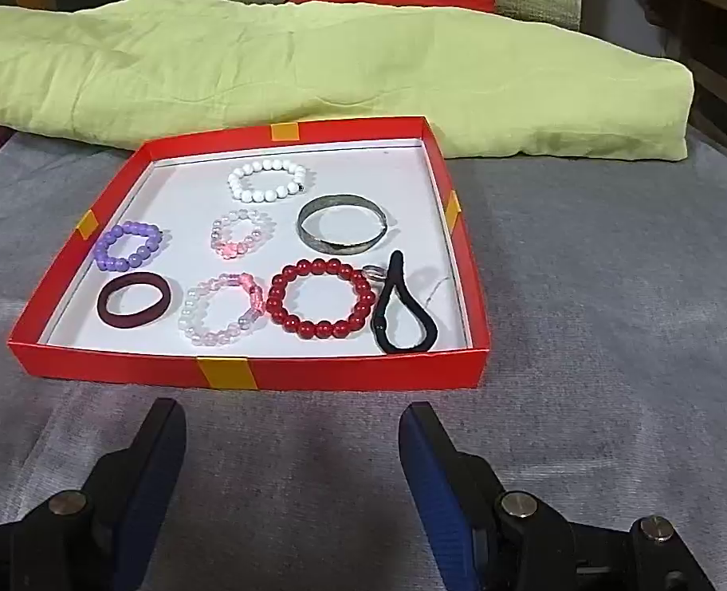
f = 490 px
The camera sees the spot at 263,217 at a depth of 351mm.
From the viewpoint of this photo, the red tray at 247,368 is 228mm away.
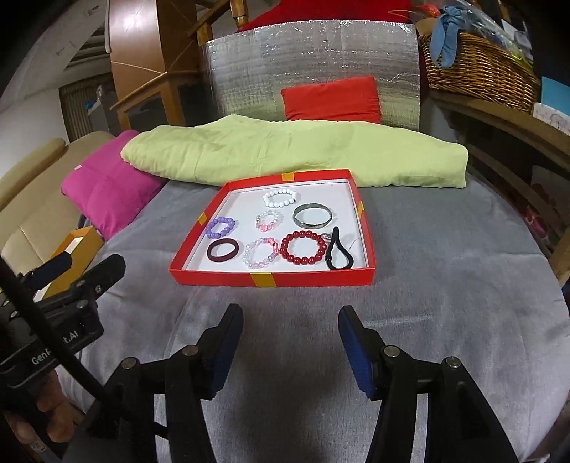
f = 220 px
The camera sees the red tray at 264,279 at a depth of 248mm.
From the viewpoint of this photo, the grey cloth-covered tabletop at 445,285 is 219mm away.
